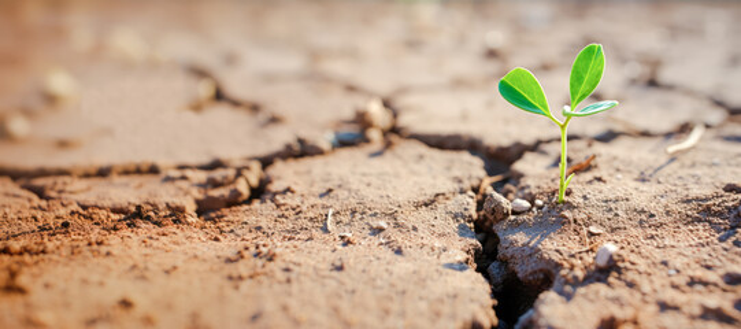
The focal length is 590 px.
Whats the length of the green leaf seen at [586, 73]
0.026 m
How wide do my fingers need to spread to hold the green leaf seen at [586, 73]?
0.012 m
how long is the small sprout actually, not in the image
0.063 m
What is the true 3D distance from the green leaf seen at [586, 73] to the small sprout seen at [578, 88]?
0.006 m
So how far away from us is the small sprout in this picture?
0.229 m
